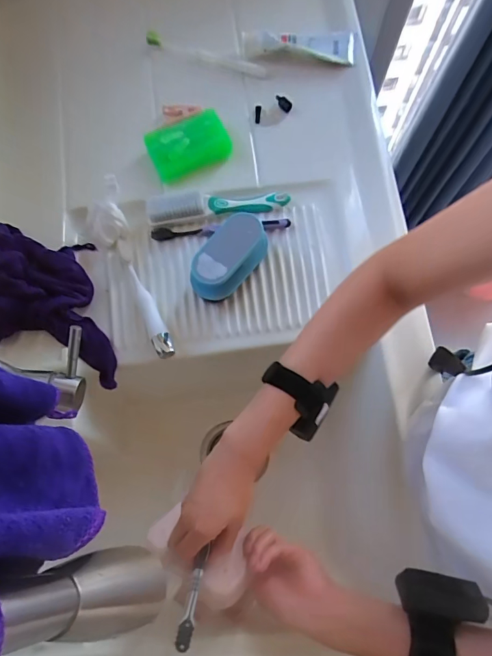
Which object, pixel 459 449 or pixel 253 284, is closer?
pixel 459 449

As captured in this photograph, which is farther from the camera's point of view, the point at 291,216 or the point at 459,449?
the point at 291,216

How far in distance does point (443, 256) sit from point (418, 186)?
2.947 ft

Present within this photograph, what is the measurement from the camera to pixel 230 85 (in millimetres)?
691

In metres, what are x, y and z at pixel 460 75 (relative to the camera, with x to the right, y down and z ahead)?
(0.425, -0.485, 0.940)

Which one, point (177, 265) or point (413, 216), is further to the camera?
point (413, 216)

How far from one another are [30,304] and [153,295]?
0.150 m

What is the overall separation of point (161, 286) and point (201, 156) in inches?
7.18

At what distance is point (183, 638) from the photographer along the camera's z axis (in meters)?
0.312

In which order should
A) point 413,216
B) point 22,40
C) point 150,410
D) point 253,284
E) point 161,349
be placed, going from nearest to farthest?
point 161,349
point 253,284
point 150,410
point 22,40
point 413,216

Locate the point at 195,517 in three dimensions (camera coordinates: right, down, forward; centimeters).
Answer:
(-4.9, 18.2, 34.9)

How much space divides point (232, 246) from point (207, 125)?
0.190m

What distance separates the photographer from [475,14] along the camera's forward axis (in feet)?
2.805

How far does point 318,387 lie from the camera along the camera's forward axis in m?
0.385

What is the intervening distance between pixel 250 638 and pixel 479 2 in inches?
42.29

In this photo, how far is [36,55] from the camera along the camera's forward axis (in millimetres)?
785

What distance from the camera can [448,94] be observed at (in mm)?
969

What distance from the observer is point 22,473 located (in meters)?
0.190

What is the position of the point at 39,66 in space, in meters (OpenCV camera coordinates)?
(-0.374, -0.446, 0.792)

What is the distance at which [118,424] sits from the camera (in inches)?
25.70

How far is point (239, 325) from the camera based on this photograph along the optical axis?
52.0 centimetres

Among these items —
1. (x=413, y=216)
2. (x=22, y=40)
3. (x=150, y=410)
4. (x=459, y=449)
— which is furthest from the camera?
(x=413, y=216)

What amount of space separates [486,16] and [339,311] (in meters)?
0.787
